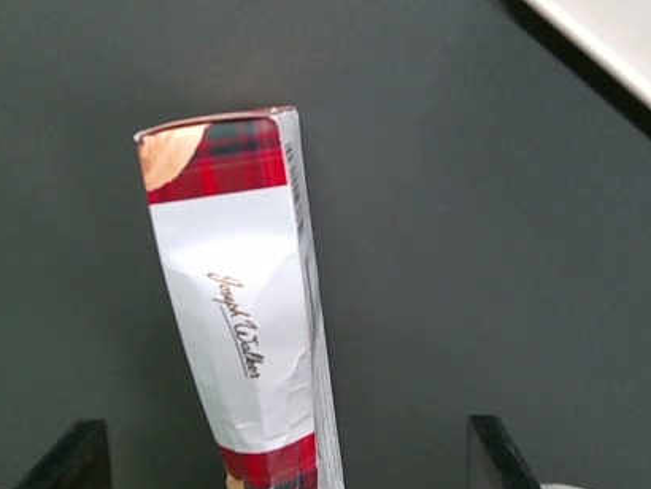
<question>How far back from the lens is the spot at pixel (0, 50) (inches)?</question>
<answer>9.3</answer>
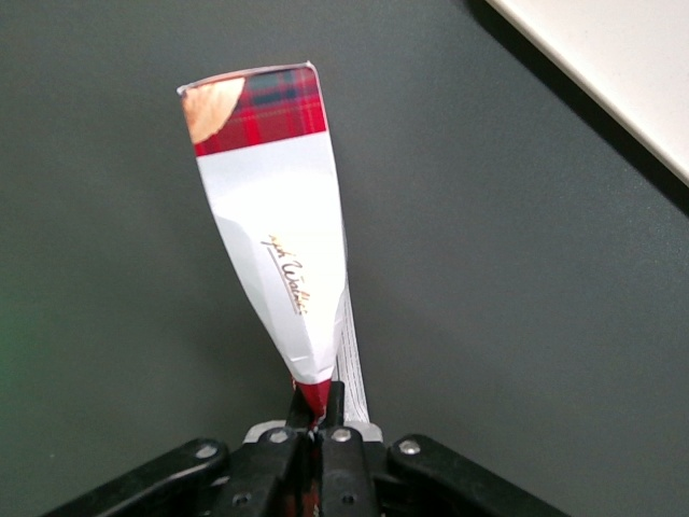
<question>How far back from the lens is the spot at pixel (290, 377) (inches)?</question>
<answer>8.8</answer>
